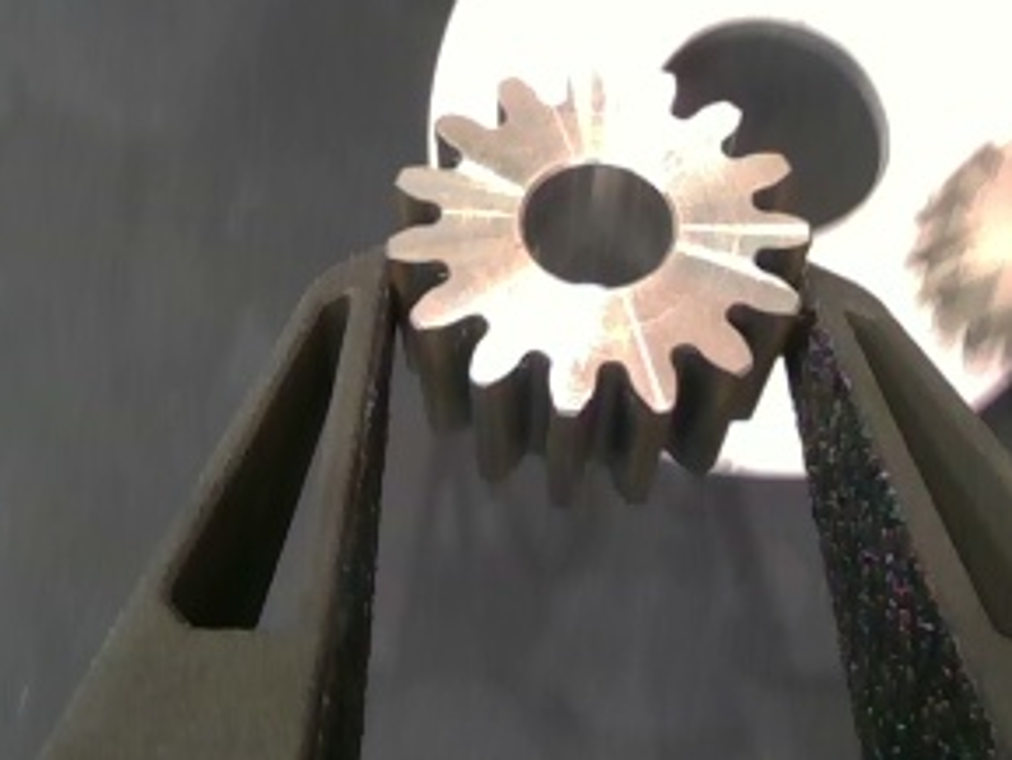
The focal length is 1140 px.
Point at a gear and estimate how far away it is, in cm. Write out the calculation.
Pixel: (600, 264)
Opposite edges: (400, 288), (793, 288)
Size in the image = 793 - 400 = 393 px
Physical size ≈ 3.8 cm
Distance from the camera = focal length × physical size / size in the image = 1140 × 3.8 / 393 = 11.0 cm
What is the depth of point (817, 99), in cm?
23.7
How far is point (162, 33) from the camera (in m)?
0.239
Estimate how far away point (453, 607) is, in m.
0.223
